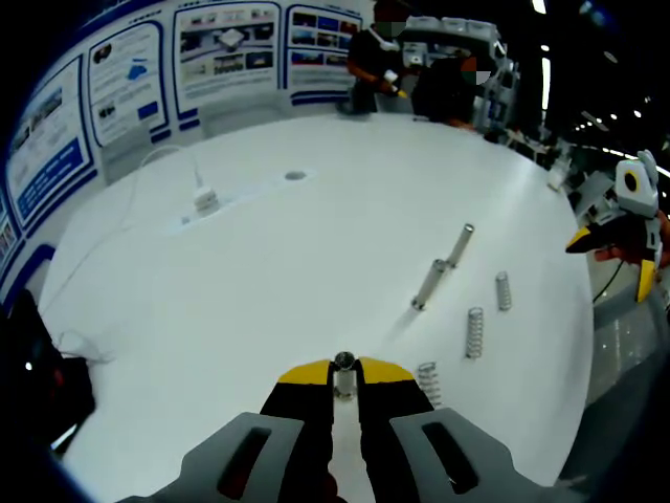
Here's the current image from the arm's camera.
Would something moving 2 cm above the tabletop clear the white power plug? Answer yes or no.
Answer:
No
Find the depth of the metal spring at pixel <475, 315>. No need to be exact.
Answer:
19 cm
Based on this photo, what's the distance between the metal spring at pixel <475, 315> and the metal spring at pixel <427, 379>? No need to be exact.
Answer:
9 cm
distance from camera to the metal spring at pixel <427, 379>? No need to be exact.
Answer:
15 cm
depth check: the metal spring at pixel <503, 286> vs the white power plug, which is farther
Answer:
The white power plug
